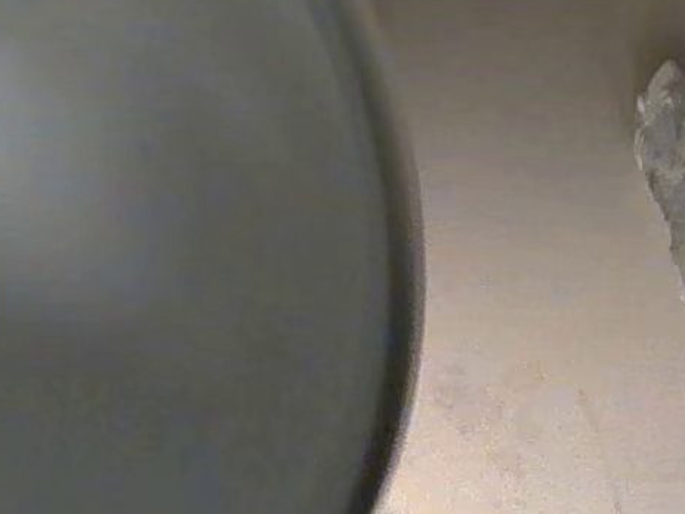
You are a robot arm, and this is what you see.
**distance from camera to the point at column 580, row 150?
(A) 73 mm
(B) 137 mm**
(B)

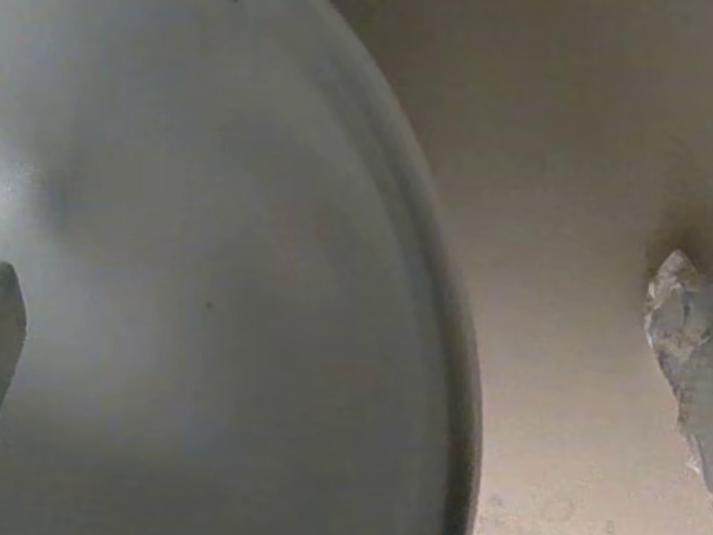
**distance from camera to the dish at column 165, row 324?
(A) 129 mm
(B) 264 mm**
(A)

